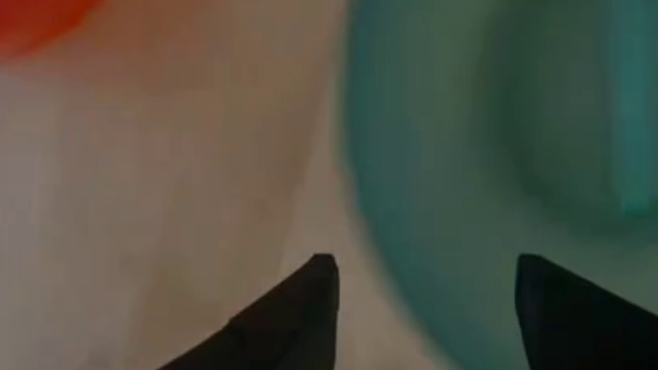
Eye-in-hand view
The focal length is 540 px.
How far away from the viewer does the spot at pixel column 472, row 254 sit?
I'd say 18.0 centimetres.
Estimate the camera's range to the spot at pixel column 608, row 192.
Maybe 16.9 centimetres.
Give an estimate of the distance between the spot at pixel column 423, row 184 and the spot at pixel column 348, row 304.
My estimate is 5.0 centimetres.
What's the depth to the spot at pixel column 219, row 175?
Roughly 18.6 centimetres from the viewpoint.
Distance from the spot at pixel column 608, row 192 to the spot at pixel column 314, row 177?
Roughly 9.8 centimetres in a straight line.
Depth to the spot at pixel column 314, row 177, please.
Depth: 18.1 centimetres.
